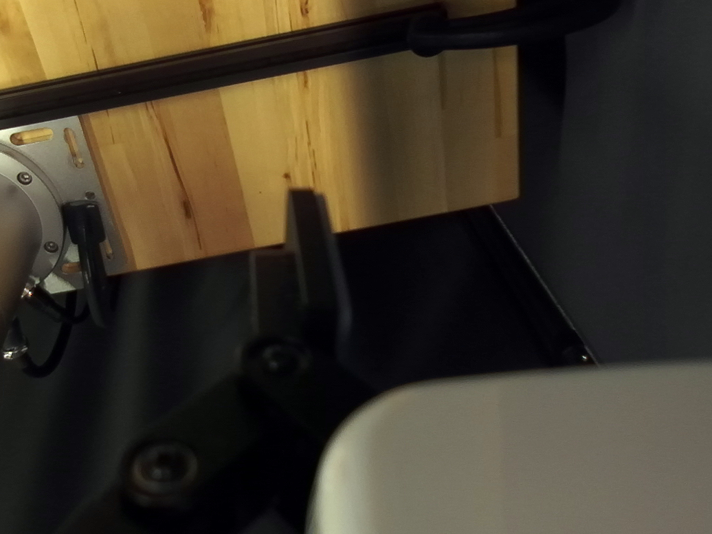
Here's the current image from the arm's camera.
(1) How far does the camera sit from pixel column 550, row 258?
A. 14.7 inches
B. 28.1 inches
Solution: B.
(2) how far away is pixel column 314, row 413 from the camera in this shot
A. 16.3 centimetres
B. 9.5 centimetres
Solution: B.
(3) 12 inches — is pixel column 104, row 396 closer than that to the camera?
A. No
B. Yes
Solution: A.
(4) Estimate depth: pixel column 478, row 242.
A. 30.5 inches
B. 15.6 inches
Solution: A.
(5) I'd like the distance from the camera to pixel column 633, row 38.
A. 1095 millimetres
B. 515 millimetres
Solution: B.
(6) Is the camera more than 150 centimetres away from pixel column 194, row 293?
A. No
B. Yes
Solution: A.
